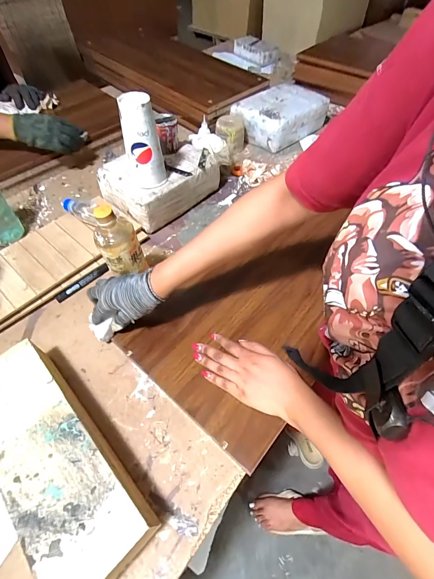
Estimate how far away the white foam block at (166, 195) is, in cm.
76.5
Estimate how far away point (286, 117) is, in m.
0.924
